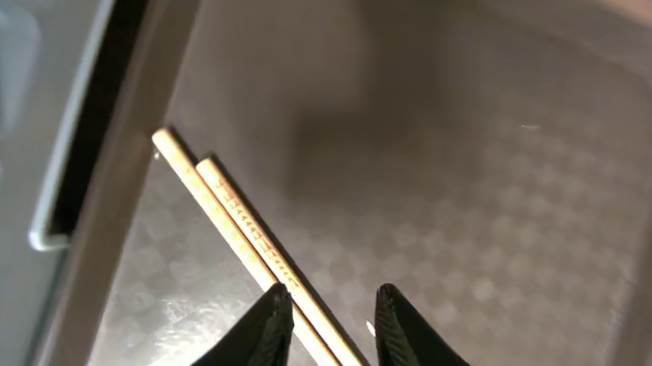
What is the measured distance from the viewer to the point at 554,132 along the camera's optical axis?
18.0 cm

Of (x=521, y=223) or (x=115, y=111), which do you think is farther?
(x=521, y=223)

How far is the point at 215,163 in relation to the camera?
0.154 meters

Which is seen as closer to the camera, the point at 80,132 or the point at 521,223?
the point at 80,132

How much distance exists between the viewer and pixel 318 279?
0.164 metres

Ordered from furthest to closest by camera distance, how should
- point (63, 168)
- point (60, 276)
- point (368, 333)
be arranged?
point (368, 333) → point (60, 276) → point (63, 168)

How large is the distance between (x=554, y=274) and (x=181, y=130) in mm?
209

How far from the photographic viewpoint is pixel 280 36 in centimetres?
15.6

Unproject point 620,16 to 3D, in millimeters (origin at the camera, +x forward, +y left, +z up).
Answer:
(181, -160, 91)

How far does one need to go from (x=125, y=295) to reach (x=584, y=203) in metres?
0.241

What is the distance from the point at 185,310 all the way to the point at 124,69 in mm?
109

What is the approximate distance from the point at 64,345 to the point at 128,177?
8.0cm

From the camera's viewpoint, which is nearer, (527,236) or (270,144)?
(270,144)

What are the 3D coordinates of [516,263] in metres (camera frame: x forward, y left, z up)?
(0.181, -0.104, -0.044)

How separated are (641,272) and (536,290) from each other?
0.223 ft

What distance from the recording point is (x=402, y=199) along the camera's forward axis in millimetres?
169

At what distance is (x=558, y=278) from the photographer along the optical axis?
0.185 m

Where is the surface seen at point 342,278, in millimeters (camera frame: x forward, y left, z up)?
(166, -8, -47)

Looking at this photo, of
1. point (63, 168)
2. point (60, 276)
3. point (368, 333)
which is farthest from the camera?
point (368, 333)

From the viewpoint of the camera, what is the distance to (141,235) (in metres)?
0.151

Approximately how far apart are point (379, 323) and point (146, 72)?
136 mm

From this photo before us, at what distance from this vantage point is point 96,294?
0.148 meters

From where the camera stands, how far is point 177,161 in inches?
5.91
